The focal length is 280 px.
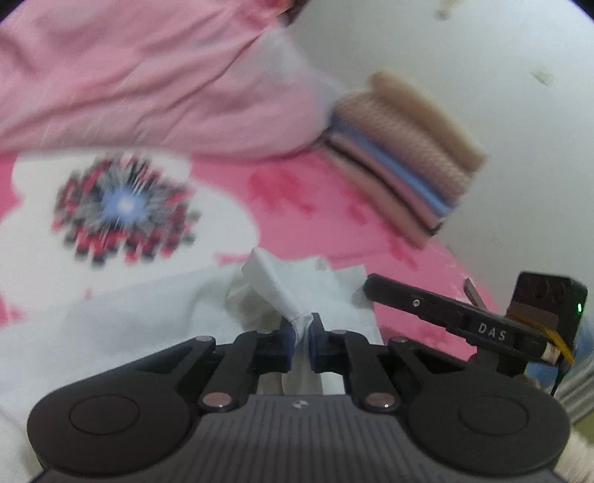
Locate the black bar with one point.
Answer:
[490, 331]

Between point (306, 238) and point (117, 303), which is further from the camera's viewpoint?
point (306, 238)

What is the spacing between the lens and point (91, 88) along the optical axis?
176 mm

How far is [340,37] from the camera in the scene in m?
1.235

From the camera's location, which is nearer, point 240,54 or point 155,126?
point 155,126

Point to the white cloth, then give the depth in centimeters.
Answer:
(286,286), 14.9 centimeters

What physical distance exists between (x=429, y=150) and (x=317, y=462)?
0.467 meters

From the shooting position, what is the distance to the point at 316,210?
14.45 inches

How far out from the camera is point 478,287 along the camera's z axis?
1.953 feet

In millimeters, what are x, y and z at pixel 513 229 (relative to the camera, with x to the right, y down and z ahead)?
(1033, -117, 1031)

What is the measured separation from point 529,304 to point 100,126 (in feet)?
1.433

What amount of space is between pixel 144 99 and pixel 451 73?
1398 millimetres

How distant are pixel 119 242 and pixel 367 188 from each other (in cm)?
43.2

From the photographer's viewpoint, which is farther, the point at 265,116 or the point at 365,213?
the point at 365,213

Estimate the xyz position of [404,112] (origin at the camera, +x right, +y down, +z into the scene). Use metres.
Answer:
(0.183, -0.244, 0.406)

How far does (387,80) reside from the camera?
1.282 ft

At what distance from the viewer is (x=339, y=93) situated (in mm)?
480

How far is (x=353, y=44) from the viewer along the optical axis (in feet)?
3.973

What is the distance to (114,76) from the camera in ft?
0.633
